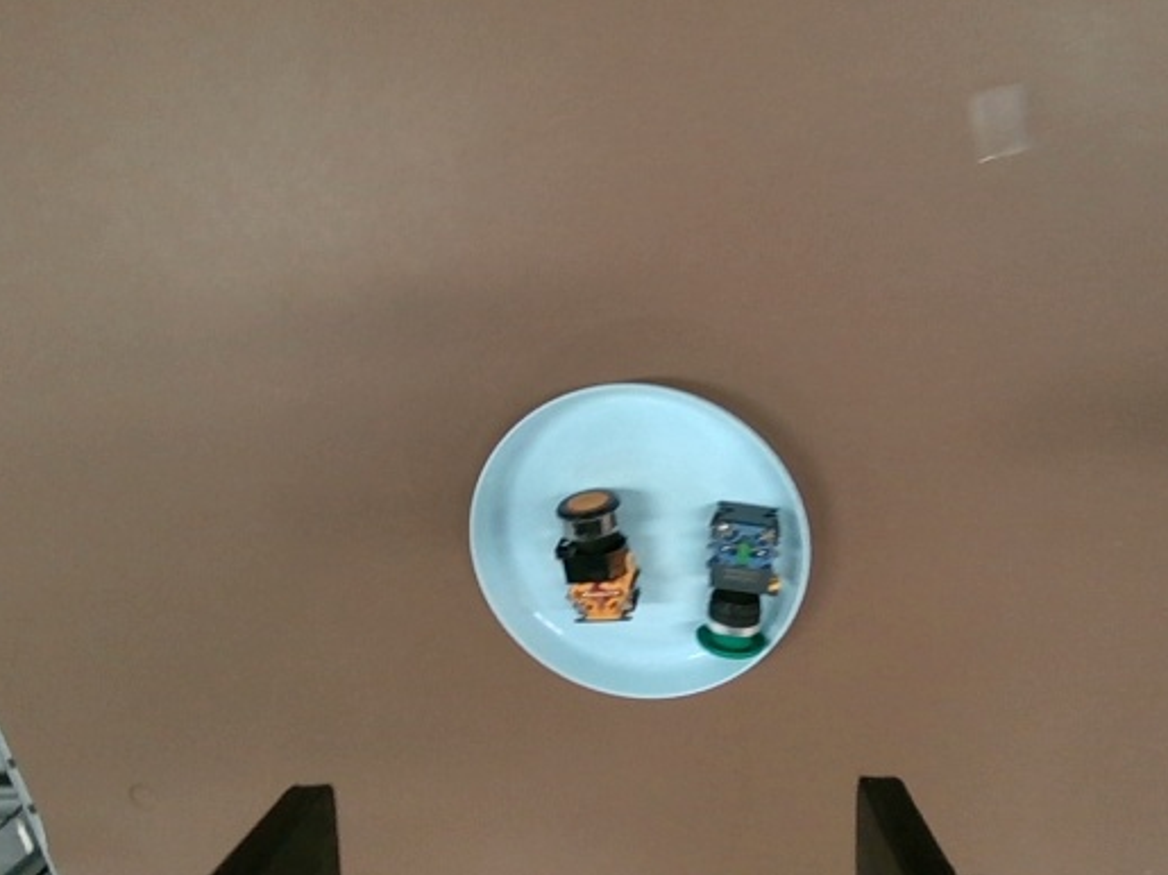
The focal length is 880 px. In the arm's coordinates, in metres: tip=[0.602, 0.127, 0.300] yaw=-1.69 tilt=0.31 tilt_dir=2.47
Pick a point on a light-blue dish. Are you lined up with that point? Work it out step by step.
Light-blue dish: pixel (647, 443)
Where the gripper would land: (736, 381)
Error right in the image ~ -0.046 m
Error up in the image ~ -0.033 m
Image right, in the arm's axes = (cos(yaw), sin(yaw)) = (cos(-1.69), sin(-1.69)) = (-0.119, -0.993)
Image up, in the arm's axes = (-sin(yaw), cos(yaw)) = (0.993, -0.119)
Move = error right * image right + error up * image up = -0.046 * (-0.119, -0.993) + (-0.033) * (0.993, -0.119) = (-0.027, 0.050) m
New position = tip + move = (0.602, 0.127) + (-0.027, 0.050) = (0.575, 0.177) m
Distance to move = sqrt((-0.027)**2 + 0.050**2) = 0.057 m
Lined up (within 0.02 m)? 0.057 >= 0.02, so no
